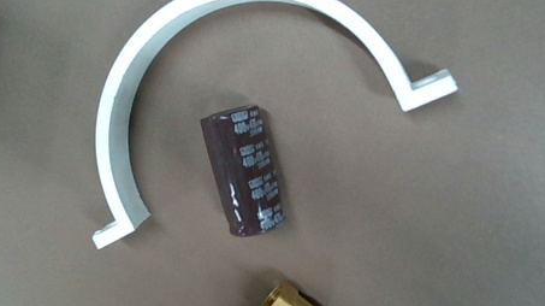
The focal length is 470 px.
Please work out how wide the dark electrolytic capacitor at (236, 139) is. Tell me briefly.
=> About 31 mm.
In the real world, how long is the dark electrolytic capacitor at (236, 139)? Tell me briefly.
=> I'd guess 61 mm.
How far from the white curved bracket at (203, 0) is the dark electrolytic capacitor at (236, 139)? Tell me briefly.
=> About 65 mm apart.
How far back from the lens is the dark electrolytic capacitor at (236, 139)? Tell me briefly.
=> 221 mm or so.
